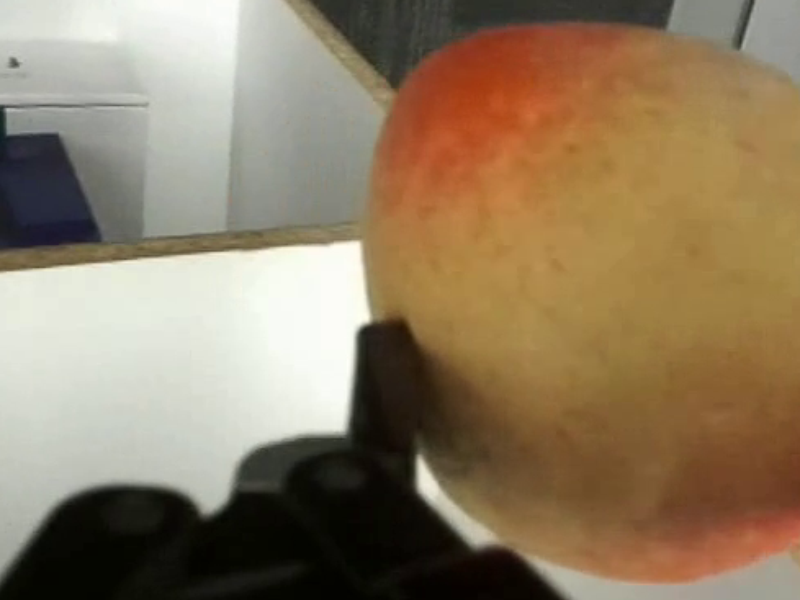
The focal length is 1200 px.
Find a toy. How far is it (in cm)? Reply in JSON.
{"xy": [637, 300], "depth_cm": 14.5}
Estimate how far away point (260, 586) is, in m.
0.113
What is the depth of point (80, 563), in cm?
10.4
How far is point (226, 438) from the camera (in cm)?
39.7
